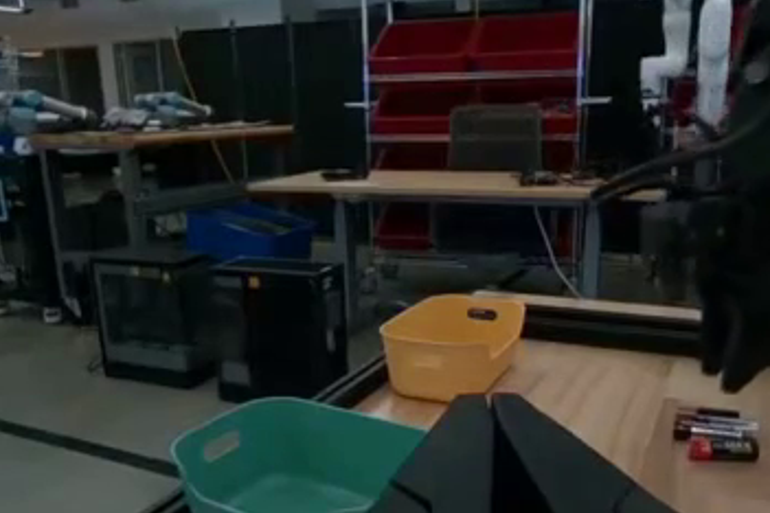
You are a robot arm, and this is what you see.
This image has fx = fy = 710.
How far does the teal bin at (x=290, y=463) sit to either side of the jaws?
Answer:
10.2 centimetres to the left
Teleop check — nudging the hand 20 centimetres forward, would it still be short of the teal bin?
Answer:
Yes
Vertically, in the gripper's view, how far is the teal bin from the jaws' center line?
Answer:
21.9 centimetres down
